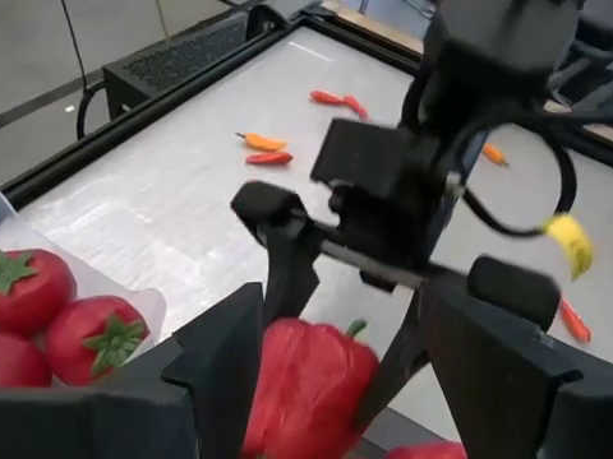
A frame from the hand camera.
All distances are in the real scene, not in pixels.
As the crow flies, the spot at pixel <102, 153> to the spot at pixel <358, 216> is thirty-six centimetres.
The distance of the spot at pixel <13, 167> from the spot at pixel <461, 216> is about one hundred fifty-seven centimetres.
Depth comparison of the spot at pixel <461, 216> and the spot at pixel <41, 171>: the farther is the spot at pixel <461, 216>.
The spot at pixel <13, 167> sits one hundred forty-seven centimetres from the camera.
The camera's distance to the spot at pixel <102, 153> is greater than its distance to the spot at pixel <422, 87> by twenty-five centimetres.
